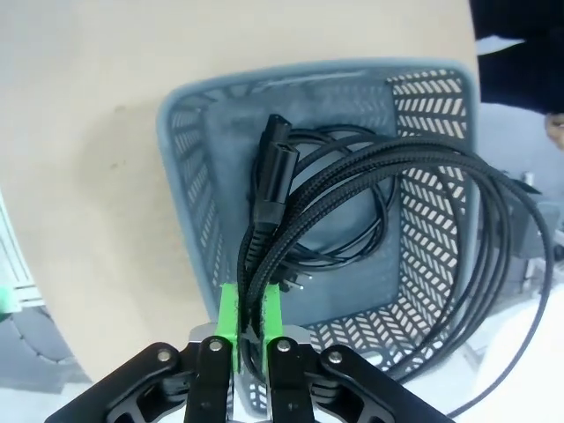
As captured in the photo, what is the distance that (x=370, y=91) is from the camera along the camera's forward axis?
11.85 inches

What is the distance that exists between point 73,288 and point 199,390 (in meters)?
0.35

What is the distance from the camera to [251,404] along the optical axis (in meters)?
0.27

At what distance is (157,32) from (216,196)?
0.580ft

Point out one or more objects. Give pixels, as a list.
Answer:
- chunky black plug [271, 150]
- coiled black cable [335, 185]
- thinner cable [352, 251]

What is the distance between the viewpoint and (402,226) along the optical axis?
35.6 centimetres

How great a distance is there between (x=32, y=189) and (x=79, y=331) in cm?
19.9

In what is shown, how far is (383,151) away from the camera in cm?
13.0

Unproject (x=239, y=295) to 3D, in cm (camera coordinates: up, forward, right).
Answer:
(-3.3, 13.4, -1.8)

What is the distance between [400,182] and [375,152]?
229 millimetres

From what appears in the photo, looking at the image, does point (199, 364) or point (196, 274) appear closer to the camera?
point (199, 364)

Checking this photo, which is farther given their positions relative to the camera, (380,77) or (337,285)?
(337,285)

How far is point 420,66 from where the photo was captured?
0.18 m

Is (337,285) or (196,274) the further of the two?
(337,285)

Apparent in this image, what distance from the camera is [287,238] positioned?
0.13m

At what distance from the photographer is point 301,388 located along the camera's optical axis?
0.267 ft

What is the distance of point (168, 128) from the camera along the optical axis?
0.18 m

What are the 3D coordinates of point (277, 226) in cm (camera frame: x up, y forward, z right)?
(-0.3, 13.0, -0.2)
